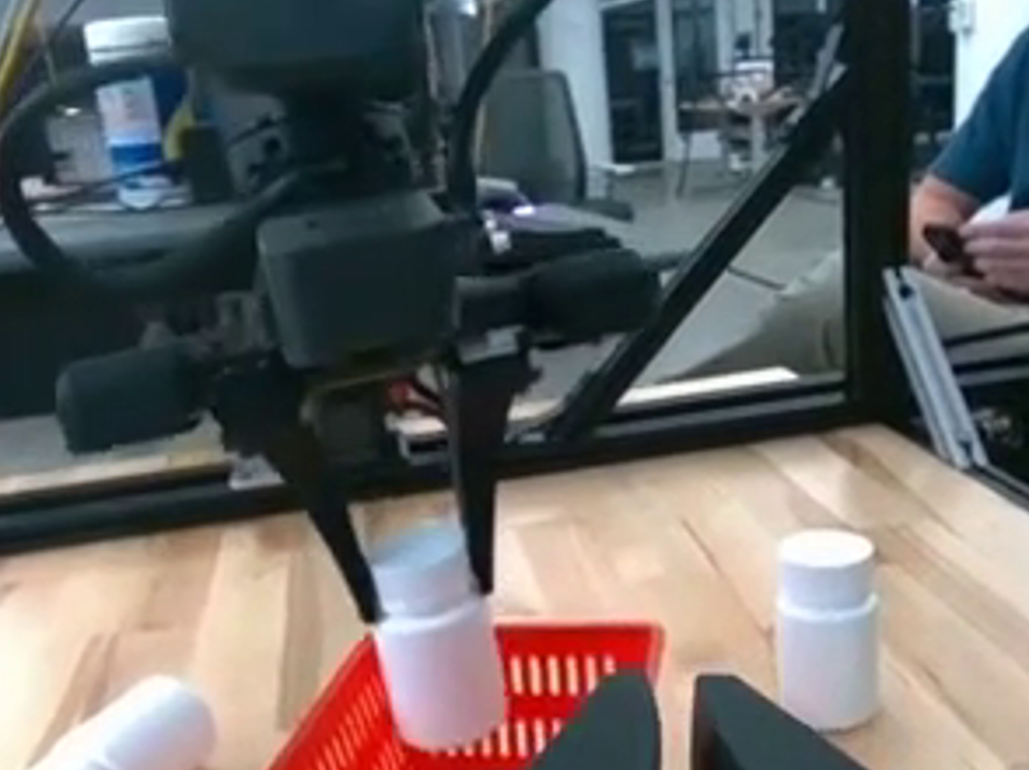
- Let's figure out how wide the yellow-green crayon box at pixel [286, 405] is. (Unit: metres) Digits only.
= Can't see any yellow-green crayon box
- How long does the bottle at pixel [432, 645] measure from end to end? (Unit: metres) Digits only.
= 0.072
